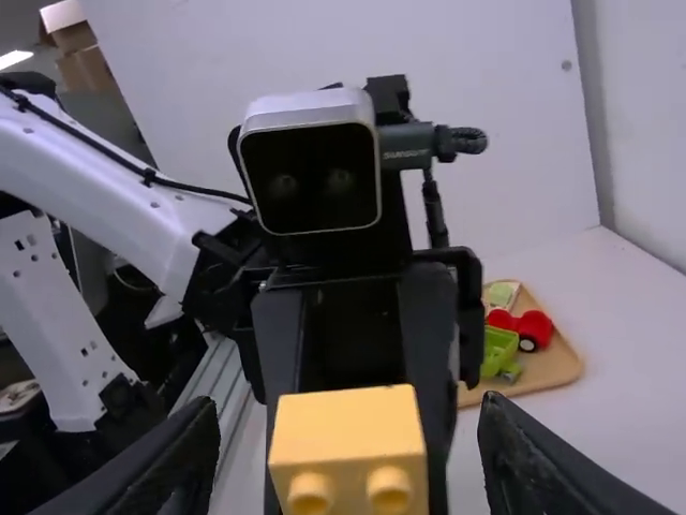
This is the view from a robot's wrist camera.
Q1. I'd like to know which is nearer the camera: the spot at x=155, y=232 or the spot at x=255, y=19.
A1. spot at x=155, y=232

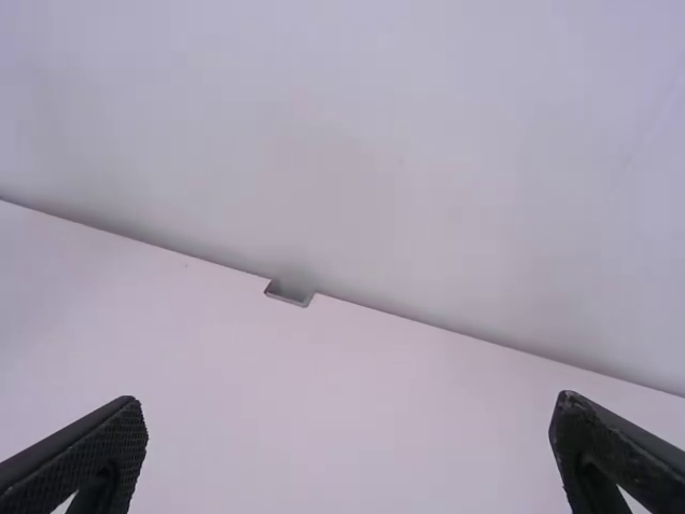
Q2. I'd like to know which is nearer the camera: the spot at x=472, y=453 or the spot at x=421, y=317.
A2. spot at x=472, y=453

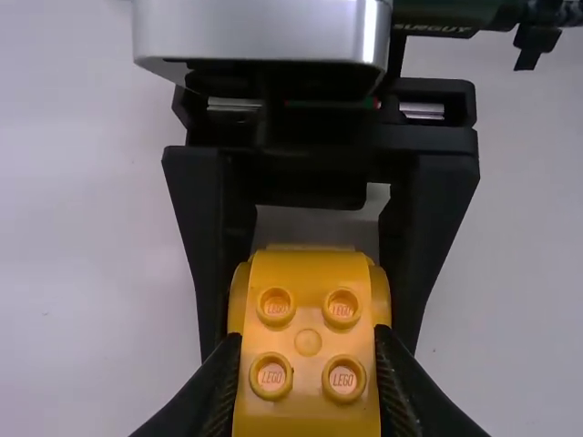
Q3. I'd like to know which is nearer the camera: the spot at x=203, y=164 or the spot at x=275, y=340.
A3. spot at x=275, y=340

